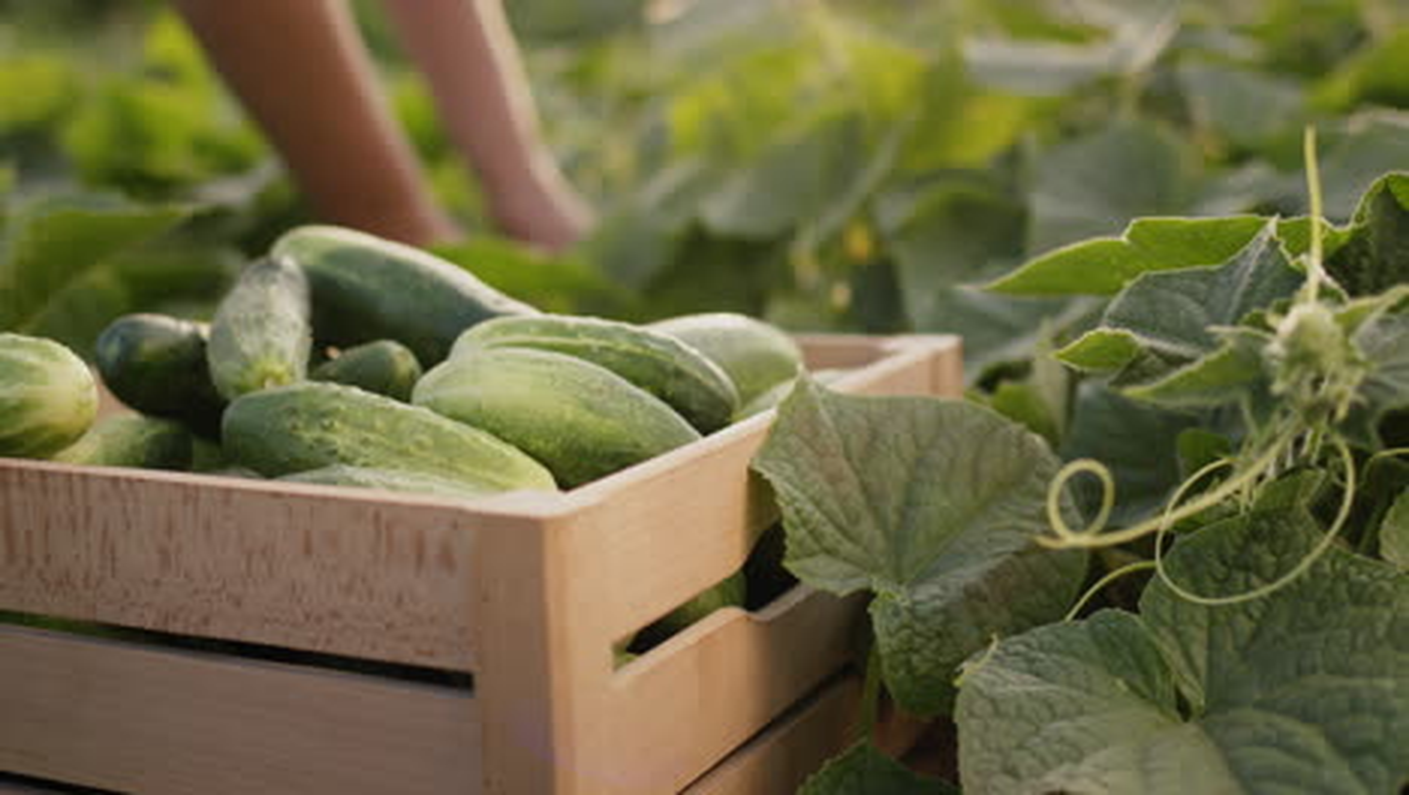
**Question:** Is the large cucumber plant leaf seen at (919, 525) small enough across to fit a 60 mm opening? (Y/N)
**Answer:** N

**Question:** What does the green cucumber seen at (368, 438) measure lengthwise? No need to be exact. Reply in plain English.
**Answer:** At full length, the green cucumber seen at (368, 438) measures close to 120 mm.

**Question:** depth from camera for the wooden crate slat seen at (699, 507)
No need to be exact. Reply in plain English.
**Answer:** The wooden crate slat seen at (699, 507) lies at roughly 907 mm from the camera.

